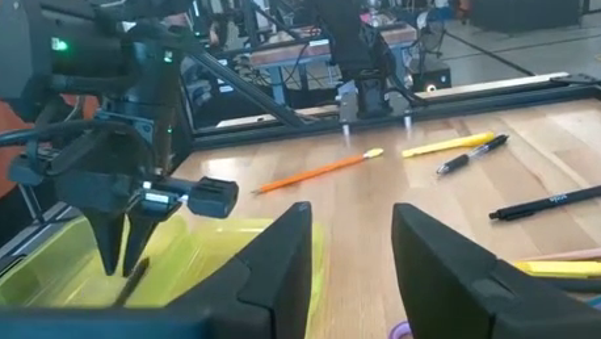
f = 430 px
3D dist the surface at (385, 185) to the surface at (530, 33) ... 524.4 centimetres.
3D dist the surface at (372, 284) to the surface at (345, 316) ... 4.3 centimetres.
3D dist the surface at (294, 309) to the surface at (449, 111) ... 72.3 centimetres.
